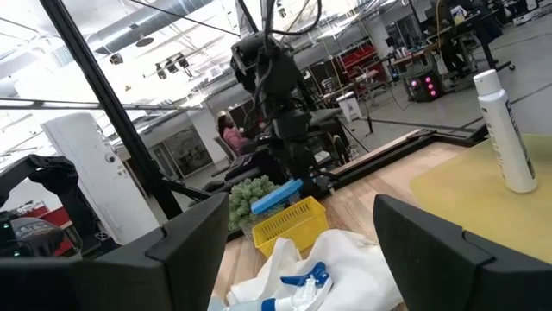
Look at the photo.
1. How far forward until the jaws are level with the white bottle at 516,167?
10.7 in.
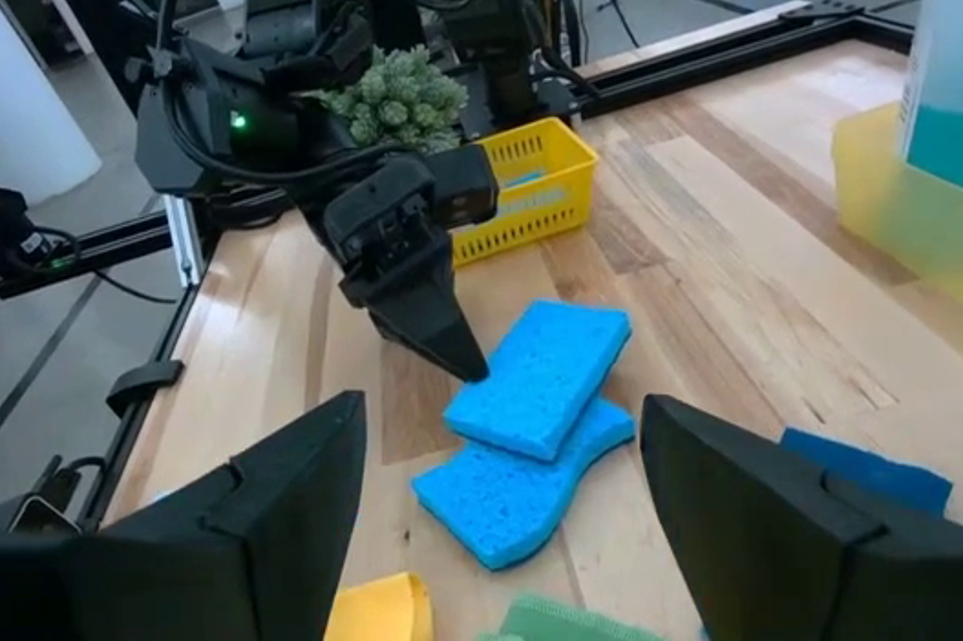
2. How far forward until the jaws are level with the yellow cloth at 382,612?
4.0 in.
